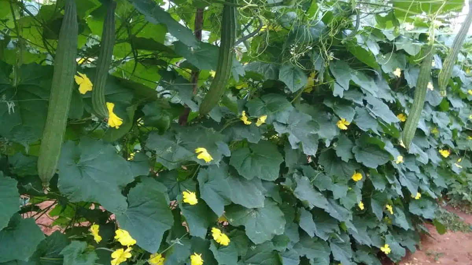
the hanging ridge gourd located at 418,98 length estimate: 1.2 ft.
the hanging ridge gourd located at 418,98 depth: 5.8 ft.
